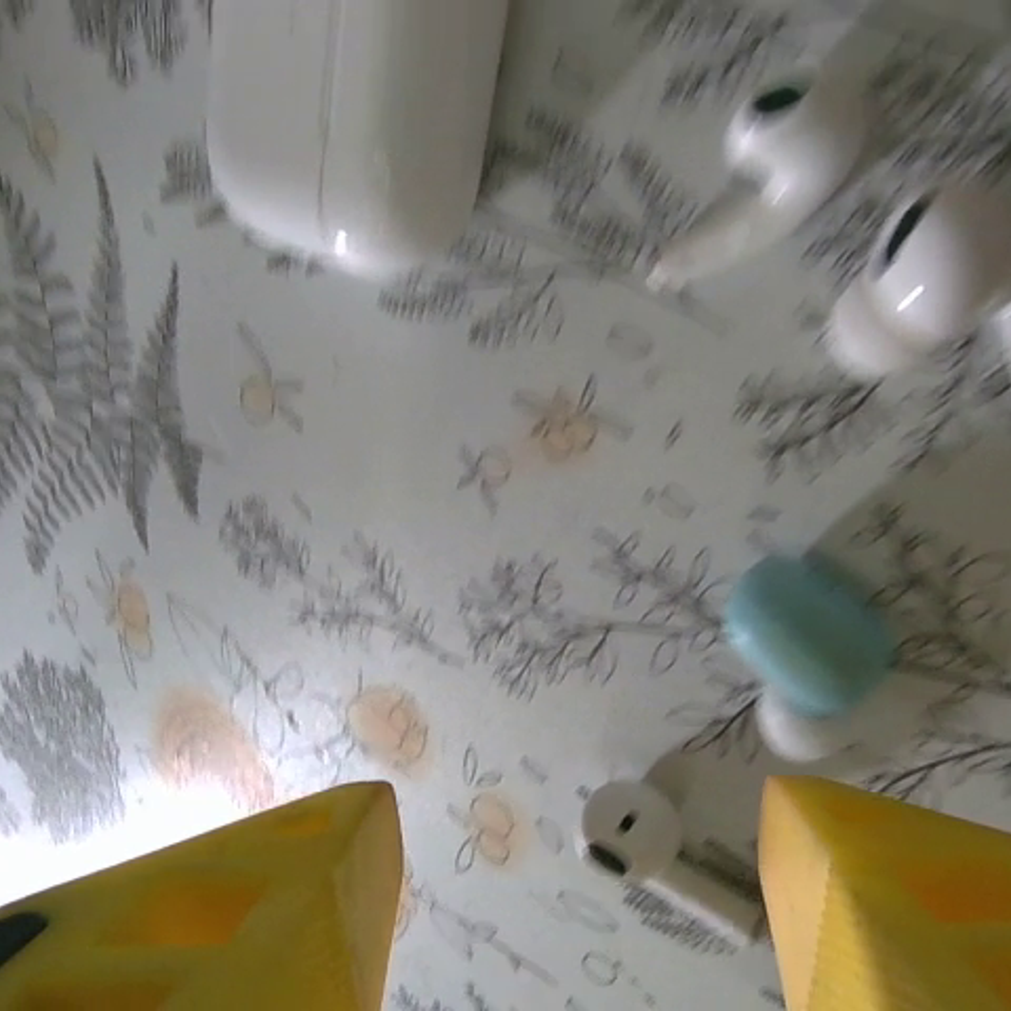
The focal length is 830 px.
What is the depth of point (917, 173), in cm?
9.6
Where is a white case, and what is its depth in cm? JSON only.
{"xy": [352, 116], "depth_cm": 10.5}
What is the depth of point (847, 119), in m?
0.089
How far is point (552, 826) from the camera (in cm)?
14.2
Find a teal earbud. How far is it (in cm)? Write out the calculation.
Pixel: (805, 632)
Edges: (747, 571), (867, 691)
Span in pixels = sqrt((867 - 747)^2 + (691 - 571)^2) = 170 px
Actual span: about 2.1 cm
Depth = focal length * actual span / span in pixels = 830 * 2.1 / 170 = 10.3 cm
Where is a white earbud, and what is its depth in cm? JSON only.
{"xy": [628, 828], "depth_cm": 12.1}
